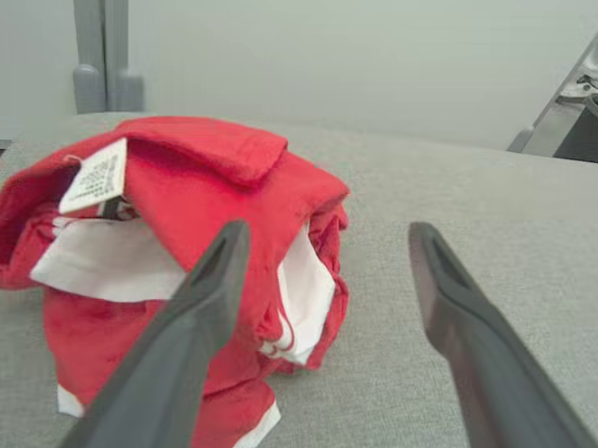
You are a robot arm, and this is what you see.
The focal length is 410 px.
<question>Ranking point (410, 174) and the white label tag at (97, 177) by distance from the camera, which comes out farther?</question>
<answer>point (410, 174)</answer>
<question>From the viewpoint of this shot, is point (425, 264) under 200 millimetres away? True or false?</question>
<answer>true</answer>
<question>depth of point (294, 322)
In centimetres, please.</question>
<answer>18.6 centimetres</answer>
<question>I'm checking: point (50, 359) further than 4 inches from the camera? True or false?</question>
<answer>true</answer>
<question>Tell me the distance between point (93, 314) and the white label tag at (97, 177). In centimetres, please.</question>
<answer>7.2 centimetres</answer>
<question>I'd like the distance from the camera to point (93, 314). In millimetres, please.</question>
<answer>197 millimetres</answer>
